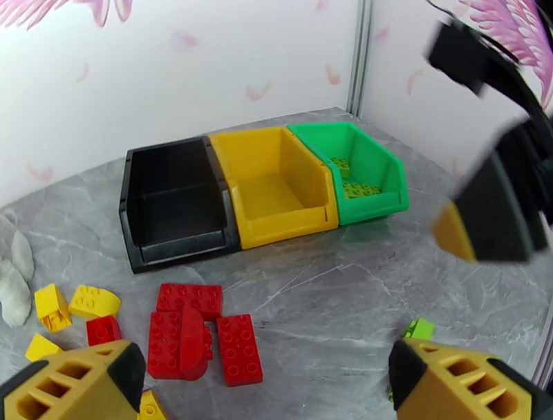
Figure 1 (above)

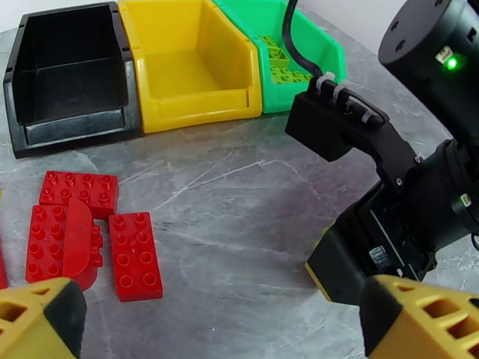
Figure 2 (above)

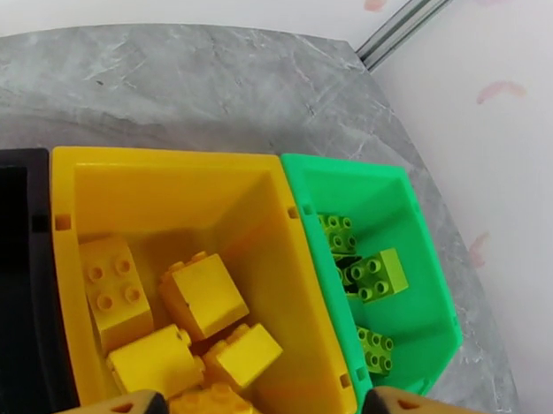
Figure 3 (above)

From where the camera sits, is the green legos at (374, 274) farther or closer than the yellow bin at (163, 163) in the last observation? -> farther
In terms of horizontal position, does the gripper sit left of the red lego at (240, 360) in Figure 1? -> no
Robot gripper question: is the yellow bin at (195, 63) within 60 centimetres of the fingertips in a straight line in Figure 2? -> yes
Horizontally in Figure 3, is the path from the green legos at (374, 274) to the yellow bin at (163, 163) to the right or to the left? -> left
